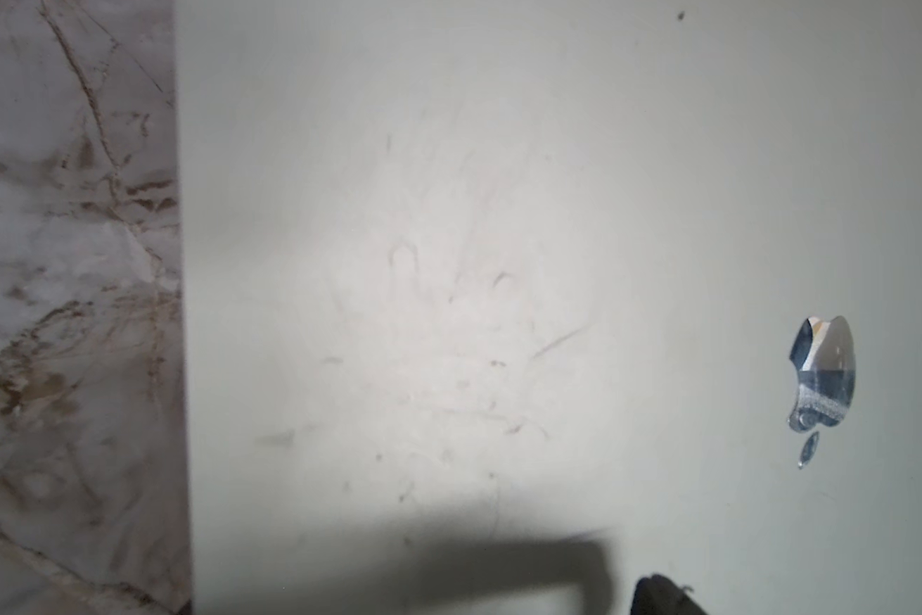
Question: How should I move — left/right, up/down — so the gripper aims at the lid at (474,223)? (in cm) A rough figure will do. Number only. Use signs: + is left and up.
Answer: [+0, +7]

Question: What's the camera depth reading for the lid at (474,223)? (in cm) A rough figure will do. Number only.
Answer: 8

